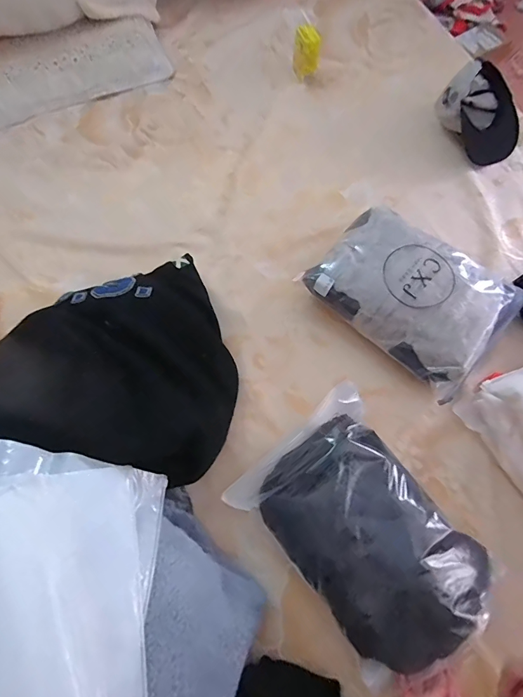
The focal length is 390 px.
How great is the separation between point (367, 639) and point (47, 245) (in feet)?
3.18

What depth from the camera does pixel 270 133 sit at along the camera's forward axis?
3.313 feet

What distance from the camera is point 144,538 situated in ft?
1.78

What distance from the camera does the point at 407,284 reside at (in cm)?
72.2

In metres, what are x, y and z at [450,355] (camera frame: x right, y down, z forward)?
(0.335, 0.013, 0.693)

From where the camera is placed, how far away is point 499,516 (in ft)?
2.23

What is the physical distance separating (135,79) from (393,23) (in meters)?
0.80

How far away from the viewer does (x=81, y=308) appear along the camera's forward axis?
2.465 ft

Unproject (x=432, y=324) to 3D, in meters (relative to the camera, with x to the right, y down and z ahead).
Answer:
(0.307, -0.044, 0.704)

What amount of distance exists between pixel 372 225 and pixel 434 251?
128 mm

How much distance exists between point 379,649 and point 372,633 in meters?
0.02

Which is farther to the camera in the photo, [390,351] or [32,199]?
[32,199]

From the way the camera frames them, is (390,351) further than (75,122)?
No

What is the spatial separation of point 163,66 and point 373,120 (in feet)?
1.97

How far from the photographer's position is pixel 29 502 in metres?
0.50

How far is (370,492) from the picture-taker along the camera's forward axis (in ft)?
1.93

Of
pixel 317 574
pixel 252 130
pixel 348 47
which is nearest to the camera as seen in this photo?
pixel 317 574

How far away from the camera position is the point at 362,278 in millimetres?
739

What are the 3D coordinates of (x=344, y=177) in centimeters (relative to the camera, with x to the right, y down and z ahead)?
(20.4, -42.2, 96.7)

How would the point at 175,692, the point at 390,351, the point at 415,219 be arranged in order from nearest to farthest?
the point at 175,692 < the point at 390,351 < the point at 415,219

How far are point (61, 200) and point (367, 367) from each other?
820 mm

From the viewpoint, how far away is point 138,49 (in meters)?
1.08

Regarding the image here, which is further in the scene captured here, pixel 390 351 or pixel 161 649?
pixel 390 351
